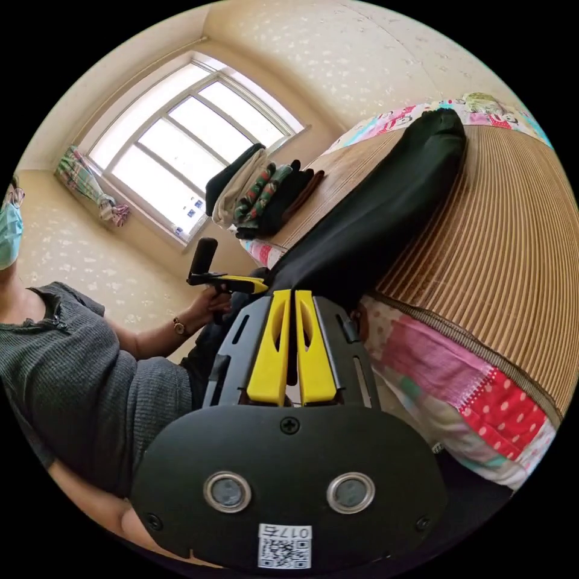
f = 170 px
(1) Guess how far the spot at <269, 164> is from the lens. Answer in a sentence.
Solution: The distance between the lens and the spot at <269, 164> is 63.4 cm.
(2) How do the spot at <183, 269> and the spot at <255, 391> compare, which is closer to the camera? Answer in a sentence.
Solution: Comparing how far the spot at <183, 269> and the spot at <255, 391> are from the camera, the nearer is the spot at <255, 391>.
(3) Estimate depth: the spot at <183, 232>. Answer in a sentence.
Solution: Judging by eye, the spot at <183, 232> is 158.7 cm from the camera.
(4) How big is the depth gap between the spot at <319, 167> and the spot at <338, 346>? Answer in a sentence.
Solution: Measured from the camera, the spot at <319, 167> sits behind the spot at <338, 346> by 82.4 cm.
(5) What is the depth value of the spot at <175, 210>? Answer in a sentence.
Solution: The distance from the camera to the spot at <175, 210> is 147.7 cm.
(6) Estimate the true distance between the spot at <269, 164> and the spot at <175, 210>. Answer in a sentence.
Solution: A string stretched from the spot at <269, 164> to the spot at <175, 210> would measure 147.9 cm.
